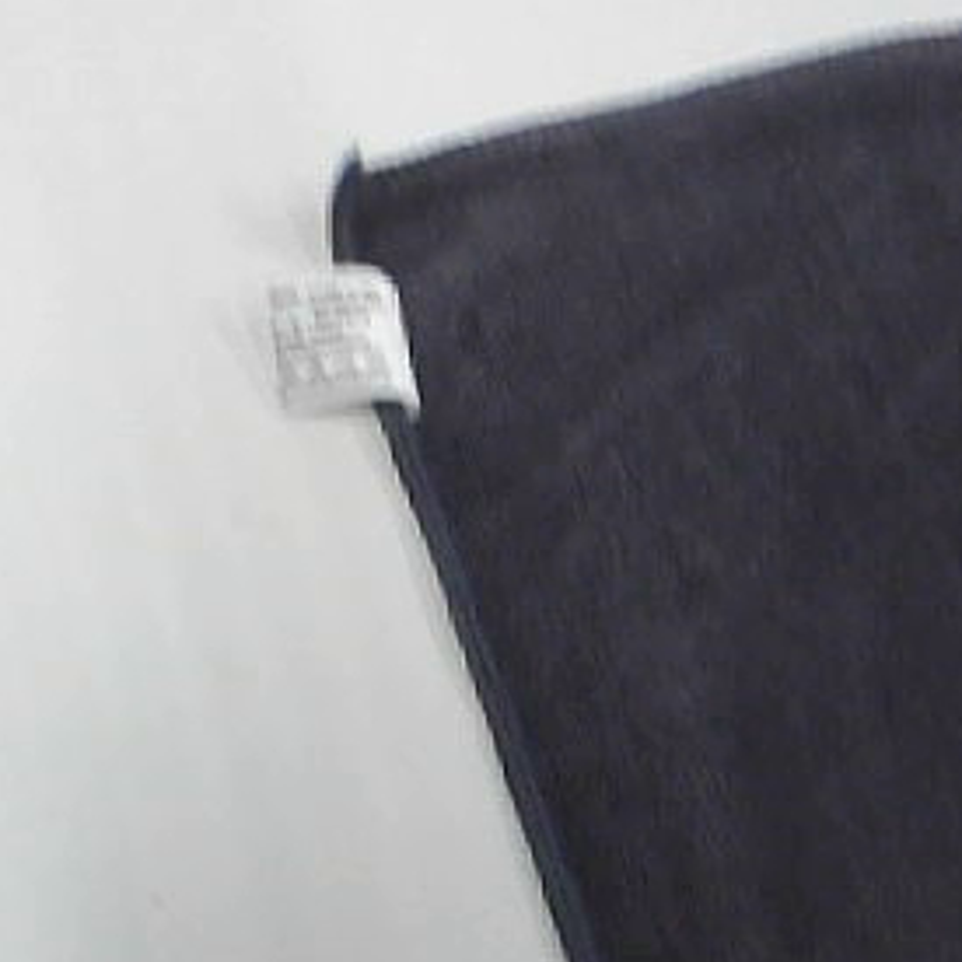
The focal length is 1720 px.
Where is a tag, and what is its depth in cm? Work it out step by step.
Pixel: (341, 334)
Endpoints: (334, 271), (349, 407)
Size in pixels = sqrt((349 - 334)^2 + (407 - 271)^2) = 137 px
Real size: about 2.8 cm
Depth = focal length * real size / size in pixels = 1720 * 2.8 / 137 = 35.2 cm
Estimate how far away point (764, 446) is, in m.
0.334
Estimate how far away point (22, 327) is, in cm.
35.1
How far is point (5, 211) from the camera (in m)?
0.362
